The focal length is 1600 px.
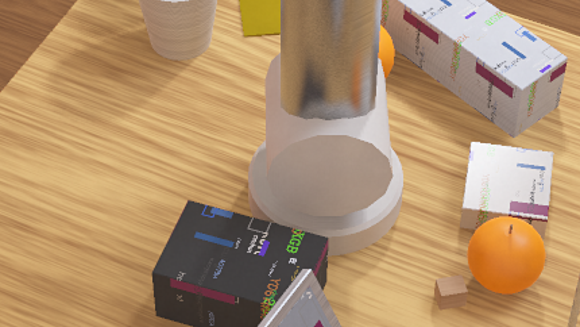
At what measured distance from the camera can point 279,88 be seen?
1.390 metres

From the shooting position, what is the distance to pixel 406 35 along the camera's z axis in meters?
1.578

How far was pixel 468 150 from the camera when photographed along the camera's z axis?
1518 millimetres

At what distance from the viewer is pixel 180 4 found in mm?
1522

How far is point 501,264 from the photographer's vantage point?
53.73 inches

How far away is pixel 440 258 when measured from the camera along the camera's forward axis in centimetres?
143.3

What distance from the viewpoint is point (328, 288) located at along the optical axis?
1.410m

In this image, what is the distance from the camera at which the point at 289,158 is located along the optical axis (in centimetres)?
134.8
